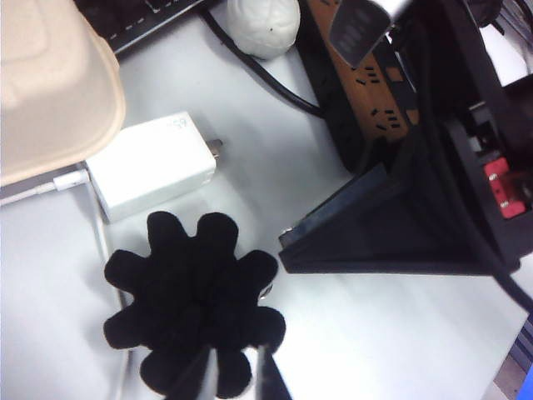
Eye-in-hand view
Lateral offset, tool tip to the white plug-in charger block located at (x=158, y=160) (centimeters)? 5.9 to the left
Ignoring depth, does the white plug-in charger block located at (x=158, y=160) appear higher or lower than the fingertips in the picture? higher
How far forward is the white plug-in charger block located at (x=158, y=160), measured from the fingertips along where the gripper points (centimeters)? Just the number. 13.8
